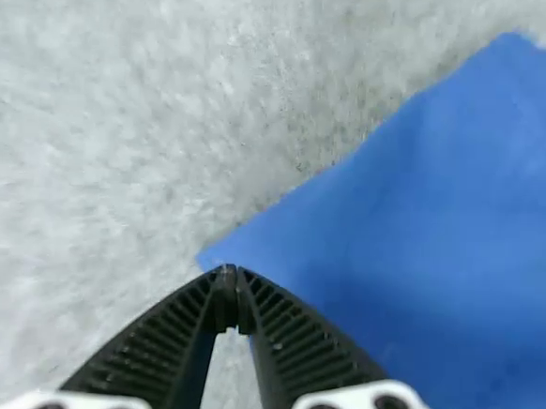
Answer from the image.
1. What is the true 3D distance from the spot at pixel 326,242 to the spot at pixel 352,283? [centimeters] Just the number.
2.0
2. i need the depth for the spot at pixel 359,310
[centimeters] Just the number.
17.9
3. Distance between the spot at pixel 405,249 and the spot at pixel 425,264 please
[centimeters] Just the number.
1.0
